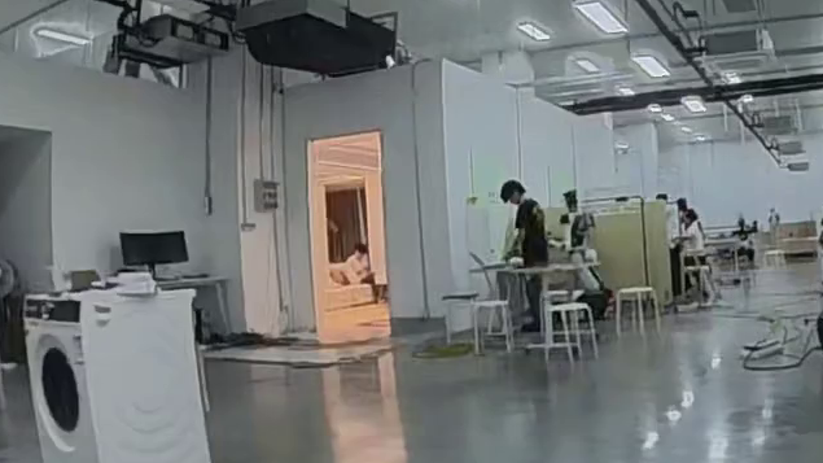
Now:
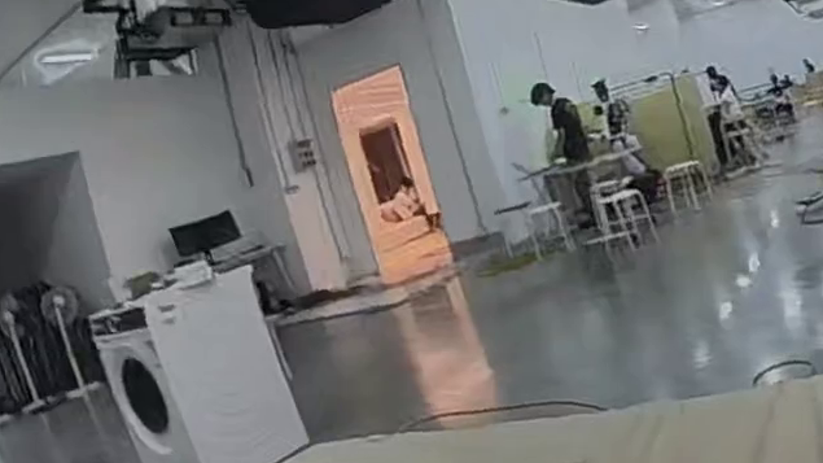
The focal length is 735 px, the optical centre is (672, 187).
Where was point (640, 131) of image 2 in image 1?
[601, 248]
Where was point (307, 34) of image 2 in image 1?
[298, 79]
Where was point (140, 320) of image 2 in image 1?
[74, 314]
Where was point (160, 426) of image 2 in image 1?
[68, 422]
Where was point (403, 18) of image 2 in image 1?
[394, 86]
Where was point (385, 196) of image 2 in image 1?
[337, 256]
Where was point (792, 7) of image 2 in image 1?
[772, 155]
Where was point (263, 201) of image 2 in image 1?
[218, 231]
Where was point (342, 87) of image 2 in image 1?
[320, 139]
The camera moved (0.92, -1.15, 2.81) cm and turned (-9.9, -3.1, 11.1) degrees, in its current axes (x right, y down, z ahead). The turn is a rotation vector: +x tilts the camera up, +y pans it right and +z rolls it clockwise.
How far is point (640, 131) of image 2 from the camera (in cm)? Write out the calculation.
Same point in image 1: (601, 248)
Lens distortion: small
Without the rotation = (601, 248) rotated by (9.9, 3.1, -11.1) degrees = (642, 130)
Disparity in x = 642 - 640 = 2 px, too small to triangulate
Depth by eye ≈ 724.7 cm
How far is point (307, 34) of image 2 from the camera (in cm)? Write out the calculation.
Same point in image 1: (298, 79)
Lens distortion: too large to triangulate
Depth by eye ≈ 751.7 cm
